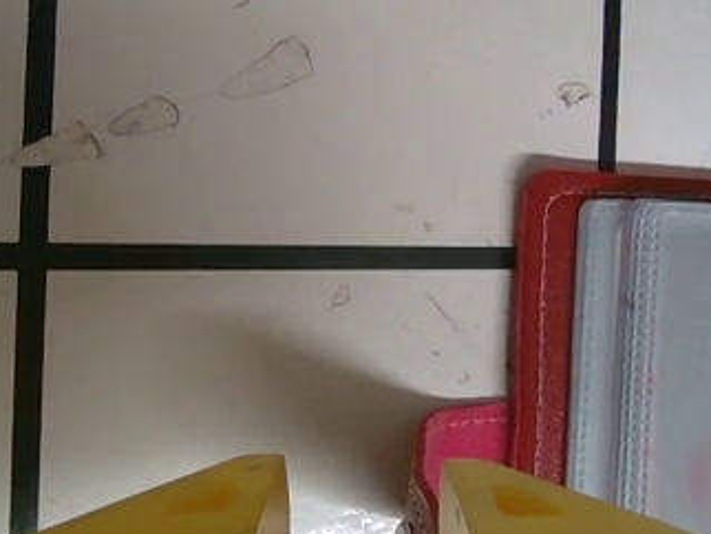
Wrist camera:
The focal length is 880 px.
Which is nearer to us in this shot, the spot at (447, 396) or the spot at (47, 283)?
spot at (47, 283)
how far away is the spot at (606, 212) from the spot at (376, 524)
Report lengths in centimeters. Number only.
6.6
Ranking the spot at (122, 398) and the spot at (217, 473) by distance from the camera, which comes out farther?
spot at (122, 398)
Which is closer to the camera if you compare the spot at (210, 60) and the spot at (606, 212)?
spot at (210, 60)
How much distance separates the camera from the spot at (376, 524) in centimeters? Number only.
15.1
